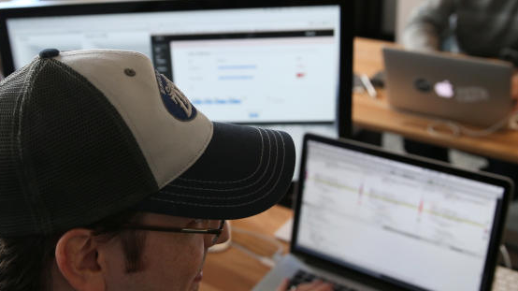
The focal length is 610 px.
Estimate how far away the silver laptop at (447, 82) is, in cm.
165.3
